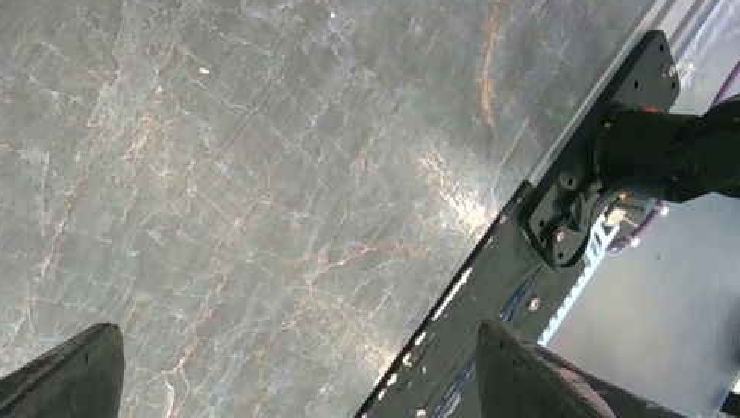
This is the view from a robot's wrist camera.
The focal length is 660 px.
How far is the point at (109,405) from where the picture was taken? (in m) 0.130 m
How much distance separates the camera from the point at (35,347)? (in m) 0.278 m
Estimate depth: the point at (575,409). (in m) 0.095 m
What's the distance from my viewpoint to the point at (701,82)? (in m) 0.614 m
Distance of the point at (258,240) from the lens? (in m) 0.345 m
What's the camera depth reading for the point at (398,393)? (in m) 0.439 m
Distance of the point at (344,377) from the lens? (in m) 0.406 m
